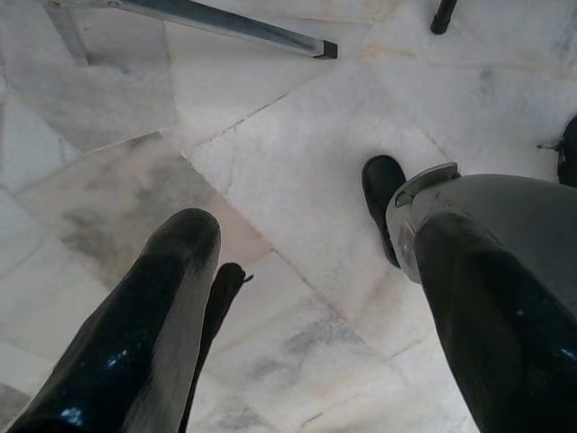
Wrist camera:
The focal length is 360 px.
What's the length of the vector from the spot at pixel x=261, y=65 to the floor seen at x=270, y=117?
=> Roughly 8.1 centimeters.
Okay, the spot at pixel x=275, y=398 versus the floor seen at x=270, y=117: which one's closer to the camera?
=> The floor seen at x=270, y=117.
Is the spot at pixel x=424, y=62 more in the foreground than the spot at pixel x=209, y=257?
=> No.
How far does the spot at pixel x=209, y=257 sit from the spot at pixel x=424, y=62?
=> Roughly 57.0 centimeters.
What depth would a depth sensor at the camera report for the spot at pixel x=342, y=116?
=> Roughly 58.3 centimeters.
